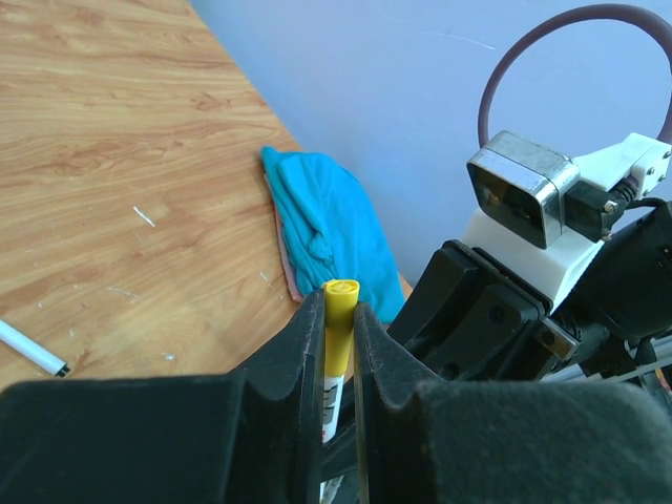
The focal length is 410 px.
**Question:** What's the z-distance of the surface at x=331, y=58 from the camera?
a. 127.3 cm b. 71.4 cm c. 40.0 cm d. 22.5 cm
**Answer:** b

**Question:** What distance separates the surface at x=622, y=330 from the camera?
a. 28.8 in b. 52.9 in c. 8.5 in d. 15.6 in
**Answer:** c

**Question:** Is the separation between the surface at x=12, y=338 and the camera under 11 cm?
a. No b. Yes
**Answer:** a

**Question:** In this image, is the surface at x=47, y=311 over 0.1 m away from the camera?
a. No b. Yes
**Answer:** b

